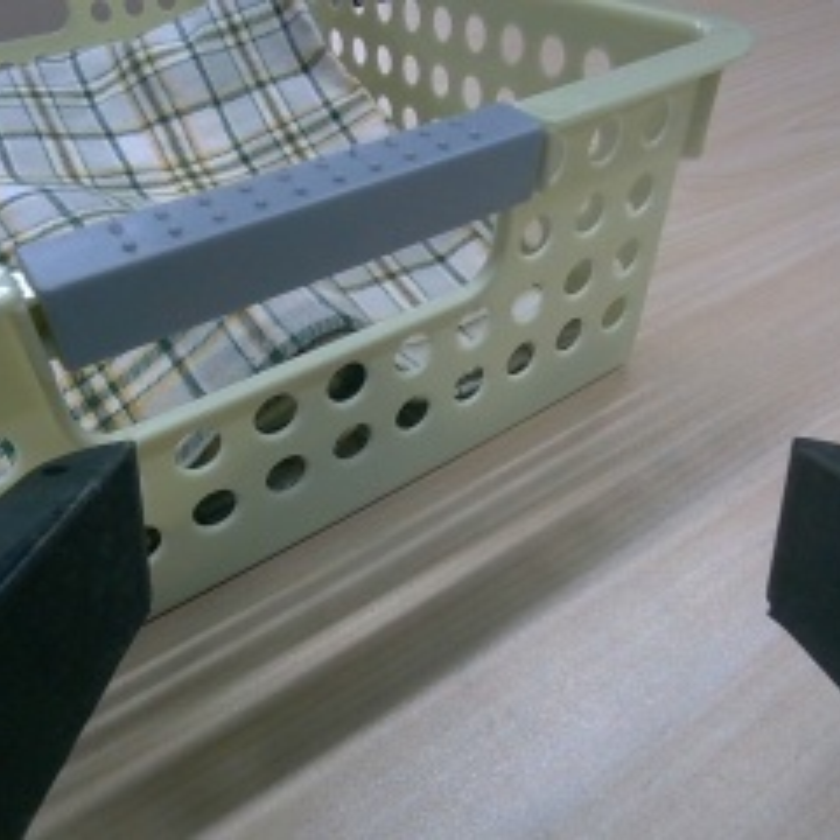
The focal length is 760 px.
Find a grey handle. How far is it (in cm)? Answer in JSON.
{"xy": [145, 274], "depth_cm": 9.2}
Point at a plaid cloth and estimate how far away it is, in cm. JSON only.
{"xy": [85, 134], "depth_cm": 22.2}
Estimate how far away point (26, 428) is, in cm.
10.3
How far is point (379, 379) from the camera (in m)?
0.15
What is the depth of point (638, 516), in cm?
16.5
